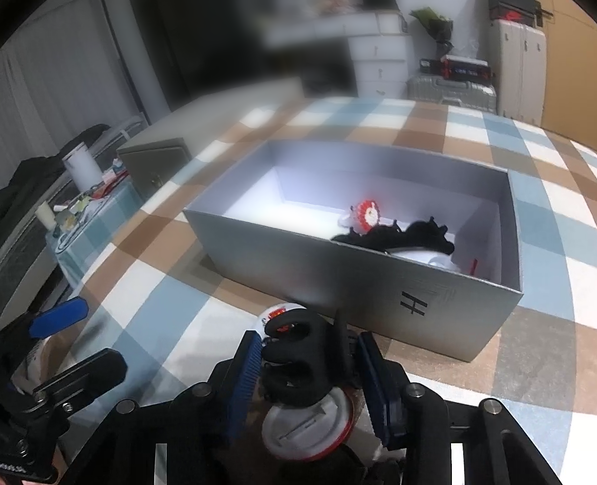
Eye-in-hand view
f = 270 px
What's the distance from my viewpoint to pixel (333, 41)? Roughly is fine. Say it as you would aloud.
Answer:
one hundred fifty-nine centimetres
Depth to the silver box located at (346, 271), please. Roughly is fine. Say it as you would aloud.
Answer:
eleven centimetres
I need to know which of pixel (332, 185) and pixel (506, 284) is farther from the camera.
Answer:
pixel (332, 185)
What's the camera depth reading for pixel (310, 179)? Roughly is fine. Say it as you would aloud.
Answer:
twenty-one centimetres
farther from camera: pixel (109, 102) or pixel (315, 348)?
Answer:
pixel (109, 102)
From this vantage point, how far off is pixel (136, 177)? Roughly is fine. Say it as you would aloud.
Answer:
sixty-three centimetres
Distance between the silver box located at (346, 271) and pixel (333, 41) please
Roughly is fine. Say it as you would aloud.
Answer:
two hundred fourteen centimetres
